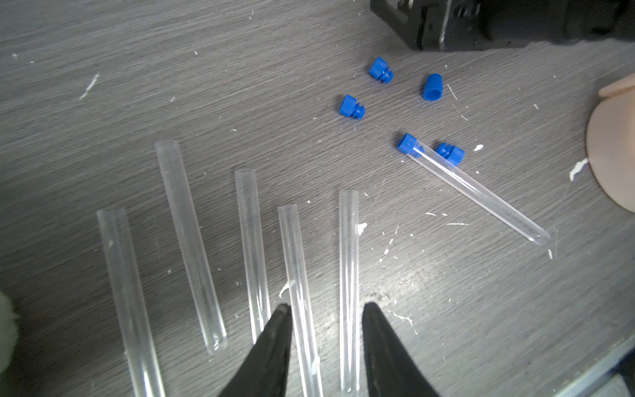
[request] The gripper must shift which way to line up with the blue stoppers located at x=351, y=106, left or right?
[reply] right
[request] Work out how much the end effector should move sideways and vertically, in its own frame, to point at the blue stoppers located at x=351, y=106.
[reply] right by 0.026 m, then up by 0.064 m
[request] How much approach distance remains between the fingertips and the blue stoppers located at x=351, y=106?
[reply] 0.136 m
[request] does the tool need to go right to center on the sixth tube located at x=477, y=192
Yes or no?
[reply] yes
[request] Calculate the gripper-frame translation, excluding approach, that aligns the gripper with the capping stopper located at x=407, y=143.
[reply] right by 0.074 m, then up by 0.037 m
